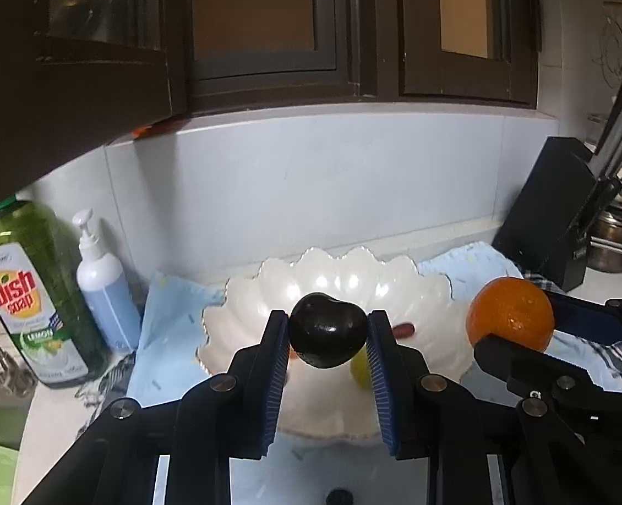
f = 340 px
How far apart, point to point, are the glossy dark plum at (328, 337) and the surface at (184, 326)? Tell me briefly.
Answer:
Around 35.9 cm, point to point.
How far apart, point to point, are the surface at (443, 314) and the surface at (67, 334)? Tell me briefly.
Answer:
Around 43.0 cm, point to point.
How far apart, point to point, are the surface at (235, 18) and the surface at (532, 202)? Tell me briefly.
Answer:
Around 55.0 cm, point to point.
How far apart, point to point, are the surface at (187, 0) and the surface at (230, 214)? Tell me briefly.
Answer:
Around 34.7 cm, point to point.
Camera distance of the glossy dark plum at (328, 337)? Answer in a sentence.
Answer:
It's 11.3 cm away.
